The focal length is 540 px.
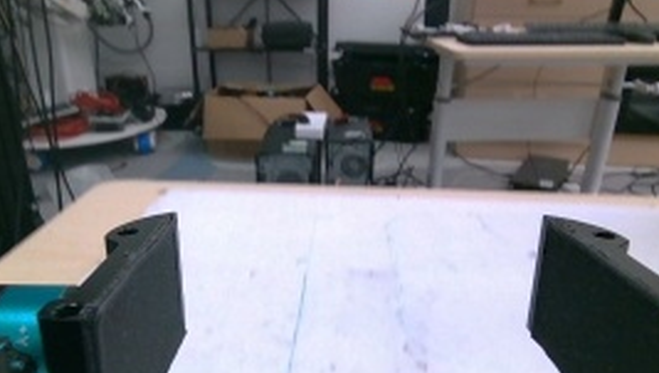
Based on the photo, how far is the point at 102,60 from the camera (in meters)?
3.127

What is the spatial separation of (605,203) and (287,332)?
30.1cm

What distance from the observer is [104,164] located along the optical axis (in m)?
2.510

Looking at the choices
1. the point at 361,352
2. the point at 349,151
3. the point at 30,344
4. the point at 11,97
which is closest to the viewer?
the point at 30,344

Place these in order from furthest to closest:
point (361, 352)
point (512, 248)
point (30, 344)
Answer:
point (512, 248) → point (361, 352) → point (30, 344)

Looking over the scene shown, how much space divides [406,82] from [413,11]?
0.427 metres

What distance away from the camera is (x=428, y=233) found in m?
0.380

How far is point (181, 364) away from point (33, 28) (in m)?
2.733

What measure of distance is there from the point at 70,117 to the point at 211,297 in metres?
2.526

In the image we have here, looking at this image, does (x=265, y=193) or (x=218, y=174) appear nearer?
(x=265, y=193)

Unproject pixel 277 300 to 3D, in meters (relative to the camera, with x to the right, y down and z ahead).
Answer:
(-0.029, 0.064, 0.297)

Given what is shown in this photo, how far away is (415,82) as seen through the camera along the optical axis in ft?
9.077

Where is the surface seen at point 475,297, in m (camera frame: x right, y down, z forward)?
(0.082, 0.063, 0.303)

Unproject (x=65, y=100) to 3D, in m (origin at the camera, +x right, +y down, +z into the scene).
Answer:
(-1.339, -0.436, 2.687)

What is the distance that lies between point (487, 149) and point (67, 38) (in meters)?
2.132

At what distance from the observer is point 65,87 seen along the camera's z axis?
2.675 meters

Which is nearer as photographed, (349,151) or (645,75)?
(349,151)

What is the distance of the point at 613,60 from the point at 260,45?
194.9 cm

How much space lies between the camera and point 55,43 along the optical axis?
8.499ft

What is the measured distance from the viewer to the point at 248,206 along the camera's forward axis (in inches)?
16.57

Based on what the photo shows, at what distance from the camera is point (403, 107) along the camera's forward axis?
2.831 metres

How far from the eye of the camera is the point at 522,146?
8.681 ft

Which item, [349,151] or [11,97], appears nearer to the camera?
[11,97]
